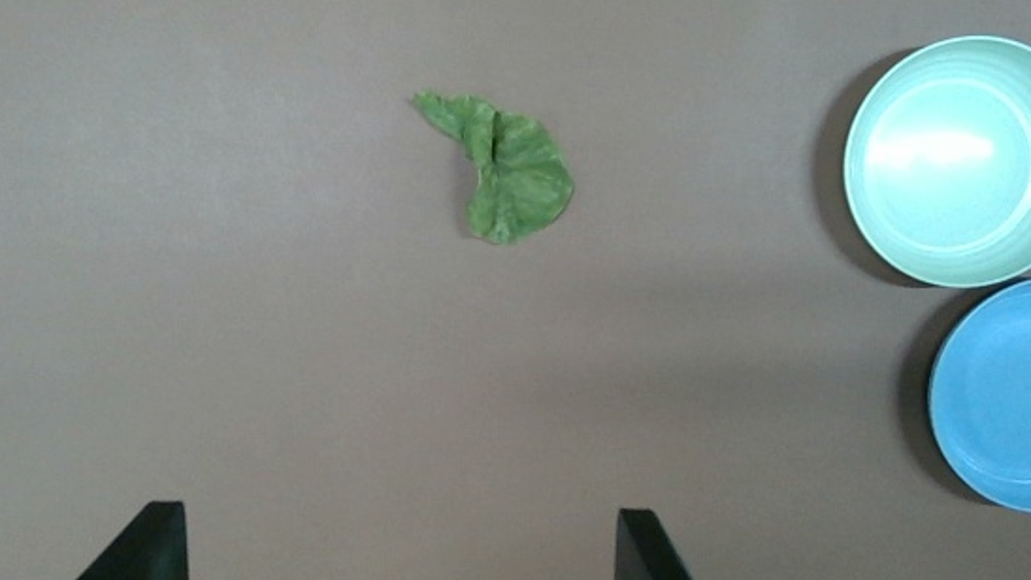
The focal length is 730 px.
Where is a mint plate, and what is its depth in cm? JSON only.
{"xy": [952, 162], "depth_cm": 58.2}
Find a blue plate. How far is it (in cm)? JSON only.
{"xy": [992, 396], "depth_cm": 60.0}
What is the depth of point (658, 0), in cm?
58.7
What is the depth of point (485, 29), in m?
0.591
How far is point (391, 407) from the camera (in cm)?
61.7
